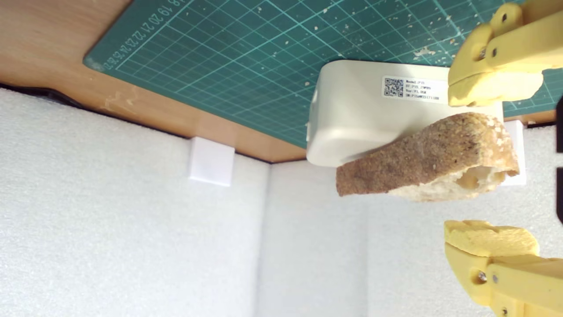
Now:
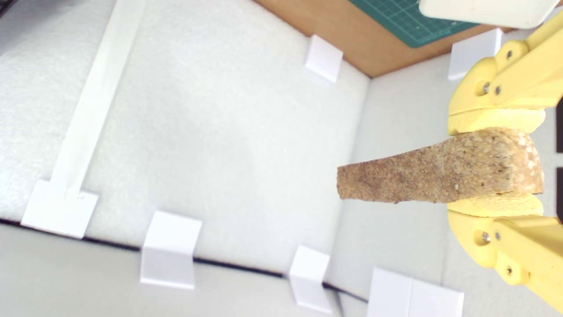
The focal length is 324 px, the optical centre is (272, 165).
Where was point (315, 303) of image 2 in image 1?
out of view
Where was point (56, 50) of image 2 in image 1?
out of view
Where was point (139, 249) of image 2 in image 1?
out of view
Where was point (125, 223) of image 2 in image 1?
out of view
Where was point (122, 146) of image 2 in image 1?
out of view
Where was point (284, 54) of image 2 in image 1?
[159, 169]
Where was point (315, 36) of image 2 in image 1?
[197, 138]
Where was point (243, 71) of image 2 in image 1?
[103, 211]
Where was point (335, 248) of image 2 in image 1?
out of view
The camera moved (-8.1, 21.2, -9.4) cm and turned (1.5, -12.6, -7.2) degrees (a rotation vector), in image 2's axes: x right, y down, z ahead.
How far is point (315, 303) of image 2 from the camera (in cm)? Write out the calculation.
Match in image 1: out of view, so can't triangulate
Depth by eye ~ 54.2 cm
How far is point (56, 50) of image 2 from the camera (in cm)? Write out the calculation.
Match in image 1: out of view, so can't triangulate
Depth by eye ~ 41.1 cm
